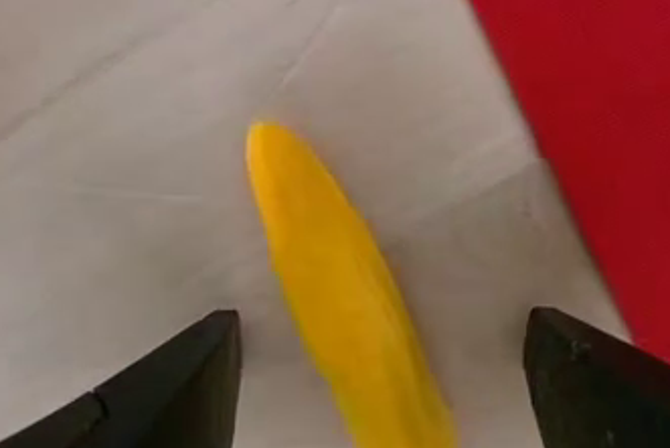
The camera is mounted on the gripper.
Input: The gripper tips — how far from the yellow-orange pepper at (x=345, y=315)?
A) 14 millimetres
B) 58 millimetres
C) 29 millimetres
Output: A
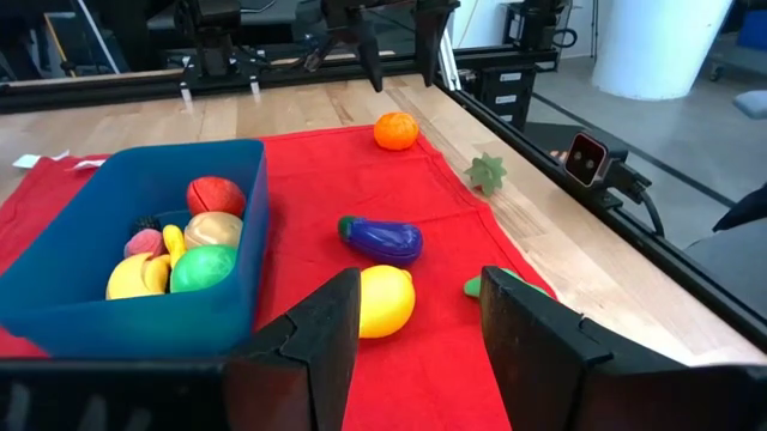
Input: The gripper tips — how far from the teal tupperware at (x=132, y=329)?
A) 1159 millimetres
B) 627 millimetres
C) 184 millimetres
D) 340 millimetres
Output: C
